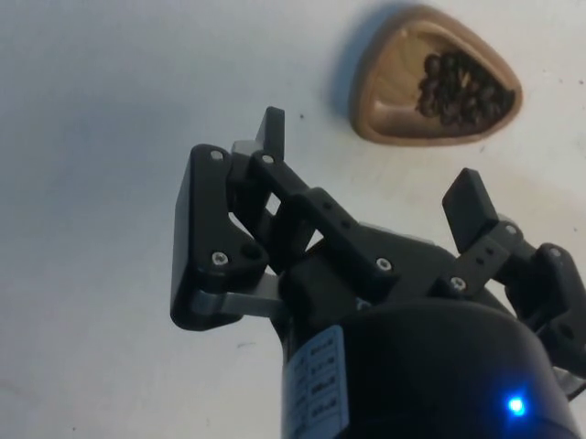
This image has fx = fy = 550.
Q1. the surface at (131, 306) vs the surface at (125, 49), which is further away
Return JSON.
A1. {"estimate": "surface at (131, 306)"}

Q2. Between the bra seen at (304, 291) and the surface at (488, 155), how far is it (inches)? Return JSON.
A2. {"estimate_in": null}

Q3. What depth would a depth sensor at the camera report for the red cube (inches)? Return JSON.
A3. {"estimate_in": null}

Q4. Report the depth value at the surface at (76, 227). [inches] Return JSON.
A4. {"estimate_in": 15.3}

Q5. Find the small brown teardrop-shaped cup and give the pixel. Return JSON.
A5. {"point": [437, 80]}

